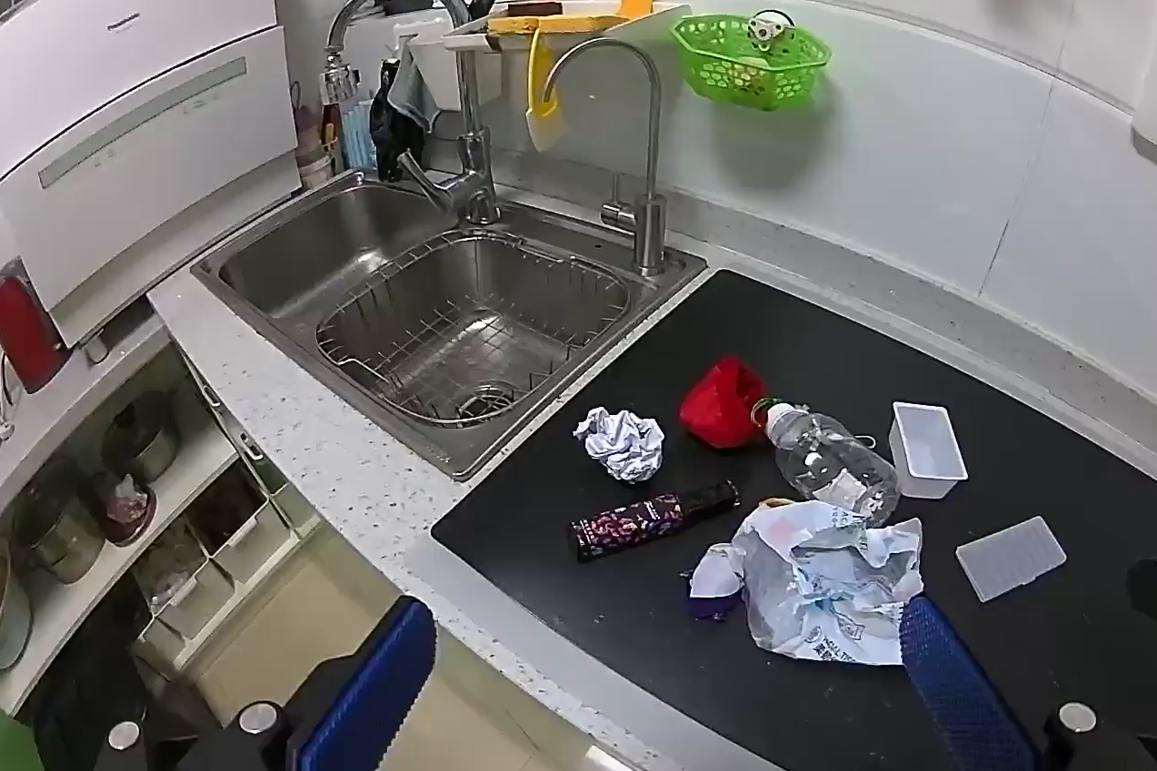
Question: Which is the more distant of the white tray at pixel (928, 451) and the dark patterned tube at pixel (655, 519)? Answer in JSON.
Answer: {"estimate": "white tray"}

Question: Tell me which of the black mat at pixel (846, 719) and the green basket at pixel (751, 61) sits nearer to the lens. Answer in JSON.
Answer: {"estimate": "black mat"}

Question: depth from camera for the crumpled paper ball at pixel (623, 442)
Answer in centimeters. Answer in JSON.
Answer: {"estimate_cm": 39.9}

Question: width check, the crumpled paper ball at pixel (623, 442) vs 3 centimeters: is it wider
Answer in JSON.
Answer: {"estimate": true}

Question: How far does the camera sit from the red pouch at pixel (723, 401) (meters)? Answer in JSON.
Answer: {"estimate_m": 0.418}

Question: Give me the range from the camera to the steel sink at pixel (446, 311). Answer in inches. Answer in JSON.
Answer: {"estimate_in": 28.5}

